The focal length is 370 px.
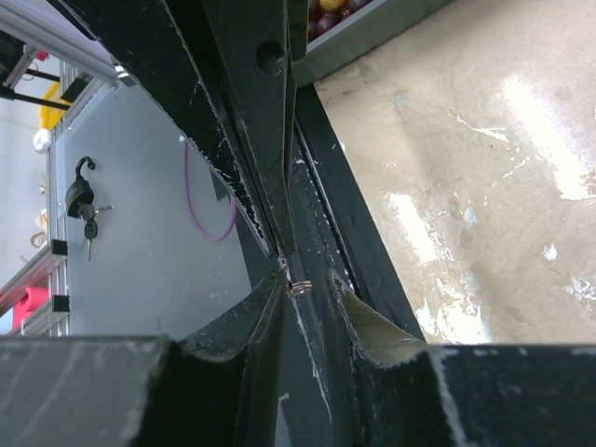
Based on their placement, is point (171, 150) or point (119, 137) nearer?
point (171, 150)

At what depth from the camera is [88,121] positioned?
722 mm

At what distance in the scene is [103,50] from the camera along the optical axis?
65.3 cm

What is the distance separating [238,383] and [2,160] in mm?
3225

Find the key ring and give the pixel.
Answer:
(298, 288)

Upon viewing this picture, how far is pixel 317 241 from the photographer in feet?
1.187

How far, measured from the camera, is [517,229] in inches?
10.49

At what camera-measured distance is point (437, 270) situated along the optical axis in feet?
0.965

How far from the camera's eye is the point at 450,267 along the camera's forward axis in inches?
11.37

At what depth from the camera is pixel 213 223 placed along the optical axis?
0.449 m

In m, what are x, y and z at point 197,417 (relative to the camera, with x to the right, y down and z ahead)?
(-0.012, 0.021, 0.040)

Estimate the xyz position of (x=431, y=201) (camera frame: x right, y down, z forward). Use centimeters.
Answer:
(10.6, -2.3, 30.7)

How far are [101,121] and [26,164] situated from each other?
250.8cm

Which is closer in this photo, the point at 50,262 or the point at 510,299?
the point at 510,299

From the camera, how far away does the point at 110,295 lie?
0.558 m

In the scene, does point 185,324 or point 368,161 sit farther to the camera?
point 185,324

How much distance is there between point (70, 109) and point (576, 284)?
93.9 centimetres

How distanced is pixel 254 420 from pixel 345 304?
1.73 inches
